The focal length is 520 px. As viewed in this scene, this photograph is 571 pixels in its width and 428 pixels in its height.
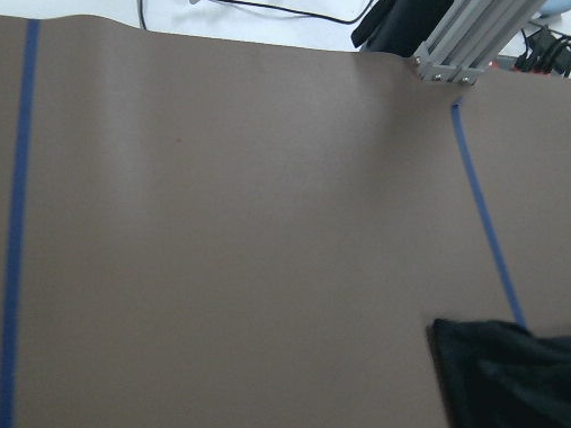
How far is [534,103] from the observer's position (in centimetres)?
57.4

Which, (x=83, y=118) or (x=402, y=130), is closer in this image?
(x=83, y=118)

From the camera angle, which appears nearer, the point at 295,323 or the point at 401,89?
the point at 295,323

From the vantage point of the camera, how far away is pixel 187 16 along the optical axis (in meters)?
0.651

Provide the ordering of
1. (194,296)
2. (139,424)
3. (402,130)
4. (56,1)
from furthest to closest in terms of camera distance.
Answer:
(56,1)
(402,130)
(194,296)
(139,424)

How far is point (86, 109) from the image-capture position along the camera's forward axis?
0.435 meters

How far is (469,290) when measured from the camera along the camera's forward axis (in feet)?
1.471

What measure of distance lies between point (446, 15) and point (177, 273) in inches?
14.13

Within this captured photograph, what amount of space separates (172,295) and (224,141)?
0.479 ft

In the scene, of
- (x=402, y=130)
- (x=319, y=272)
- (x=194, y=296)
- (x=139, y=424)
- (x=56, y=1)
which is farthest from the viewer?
(x=56, y=1)

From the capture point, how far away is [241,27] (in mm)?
665

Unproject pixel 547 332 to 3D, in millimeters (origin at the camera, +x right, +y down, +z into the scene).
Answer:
(221, 100, 450)

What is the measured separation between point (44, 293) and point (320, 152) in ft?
0.841

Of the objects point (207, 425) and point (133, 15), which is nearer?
point (207, 425)

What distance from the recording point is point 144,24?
62.9 centimetres

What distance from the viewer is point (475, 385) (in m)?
0.412

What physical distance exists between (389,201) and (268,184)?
0.109m

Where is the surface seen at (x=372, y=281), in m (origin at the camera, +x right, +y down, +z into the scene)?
(0.071, 0.055, 0.431)

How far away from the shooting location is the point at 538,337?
0.446 metres

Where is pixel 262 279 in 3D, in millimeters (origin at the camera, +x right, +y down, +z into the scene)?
(-18, 51, 408)

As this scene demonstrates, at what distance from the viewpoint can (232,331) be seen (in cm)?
38.5

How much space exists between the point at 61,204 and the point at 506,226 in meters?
0.385

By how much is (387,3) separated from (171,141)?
11.23 inches
